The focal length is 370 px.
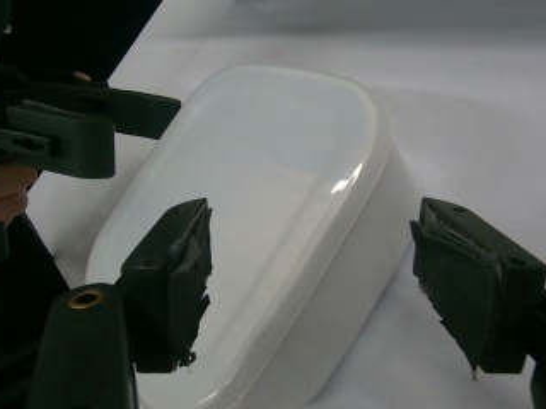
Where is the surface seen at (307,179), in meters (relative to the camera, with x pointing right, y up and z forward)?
(0.011, 0.008, 0.117)

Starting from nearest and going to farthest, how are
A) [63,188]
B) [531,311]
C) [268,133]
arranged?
[531,311] → [268,133] → [63,188]

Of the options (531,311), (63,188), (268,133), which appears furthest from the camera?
(63,188)

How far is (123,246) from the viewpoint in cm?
16.1

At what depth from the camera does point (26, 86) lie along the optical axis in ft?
0.639

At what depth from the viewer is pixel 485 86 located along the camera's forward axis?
0.164 meters

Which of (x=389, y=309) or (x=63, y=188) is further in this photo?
(x=63, y=188)

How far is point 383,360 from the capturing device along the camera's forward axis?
143 millimetres

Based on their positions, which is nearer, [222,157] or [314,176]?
[314,176]

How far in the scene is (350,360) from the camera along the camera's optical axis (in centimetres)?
15.0

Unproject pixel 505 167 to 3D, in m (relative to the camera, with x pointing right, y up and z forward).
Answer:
(0.093, 0.015, 0.145)

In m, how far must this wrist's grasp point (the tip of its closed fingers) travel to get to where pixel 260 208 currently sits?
0.021

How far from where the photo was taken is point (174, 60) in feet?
1.217

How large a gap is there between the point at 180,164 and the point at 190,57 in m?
0.230

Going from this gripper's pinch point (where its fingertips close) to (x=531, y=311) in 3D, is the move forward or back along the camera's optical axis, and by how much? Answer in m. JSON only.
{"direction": "back", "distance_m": 0.052}

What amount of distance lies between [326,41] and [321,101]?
137 mm

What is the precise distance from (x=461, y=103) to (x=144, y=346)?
0.166 m

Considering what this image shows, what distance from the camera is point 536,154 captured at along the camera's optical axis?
14.0 cm

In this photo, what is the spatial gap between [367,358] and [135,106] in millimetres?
171

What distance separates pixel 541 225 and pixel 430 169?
4.9 centimetres

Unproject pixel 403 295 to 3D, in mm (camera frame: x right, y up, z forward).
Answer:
(53, -37, 148)

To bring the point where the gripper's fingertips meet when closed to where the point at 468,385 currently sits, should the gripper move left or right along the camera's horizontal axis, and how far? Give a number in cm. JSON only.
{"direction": "right", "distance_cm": 5.5}

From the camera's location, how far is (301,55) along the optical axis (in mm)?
252

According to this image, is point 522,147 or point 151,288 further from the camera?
point 522,147

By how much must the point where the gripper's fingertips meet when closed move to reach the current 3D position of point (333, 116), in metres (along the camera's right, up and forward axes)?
(0.008, 0.035, 0.009)

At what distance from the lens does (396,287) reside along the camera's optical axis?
0.151 metres

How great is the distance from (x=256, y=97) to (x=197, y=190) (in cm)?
4.4
